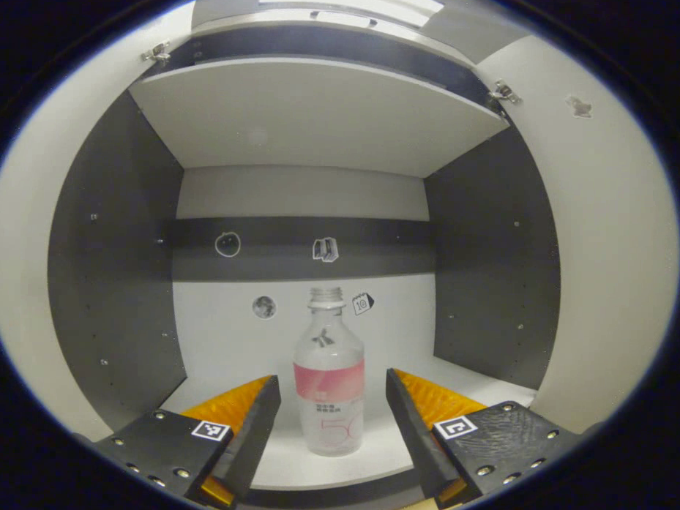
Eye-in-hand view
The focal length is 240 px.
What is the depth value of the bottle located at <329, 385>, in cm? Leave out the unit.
16.0

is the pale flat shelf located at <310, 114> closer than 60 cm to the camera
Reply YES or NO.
YES

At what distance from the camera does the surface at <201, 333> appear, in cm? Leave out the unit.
32.8

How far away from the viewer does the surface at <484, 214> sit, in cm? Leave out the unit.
33.5

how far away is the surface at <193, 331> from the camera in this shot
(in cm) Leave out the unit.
32.4

